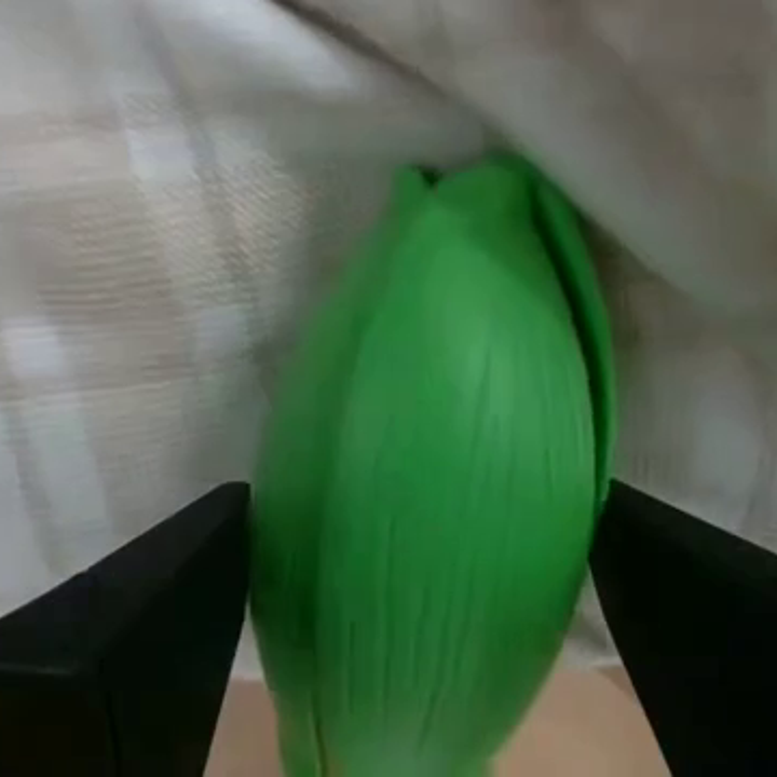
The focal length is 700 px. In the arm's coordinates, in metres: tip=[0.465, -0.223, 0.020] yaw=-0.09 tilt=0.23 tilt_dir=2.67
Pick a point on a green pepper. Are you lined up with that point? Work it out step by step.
Green pepper: pixel (434, 475)
Spot straight below the gripper: (430, 511)
Gap right in the picture ≈ 0.003 m
Gap up in the picture ≈ 0.017 m
Picture right, in the arm's axes = (cos(yaw), sin(yaw)) = (cos(-0.09), sin(-0.09)) = (0.996, -0.090)
Picture up, in the arm's axes = (-sin(yaw), cos(yaw)) = (0.090, 0.996)
Move = gap right × picture right + gap up × picture up = 0.003 × (0.996, -0.090) + 0.017 × (0.090, 0.996) = (0.005, 0.017) m
Target = tip + move = (0.465, -0.223) + (0.005, 0.017) = (0.470, -0.206) m
Length of the move = √(0.005² + 0.017²) = 0.018 m
Lined up (within 0.02 m)? 0.018 < 0.02, so yes
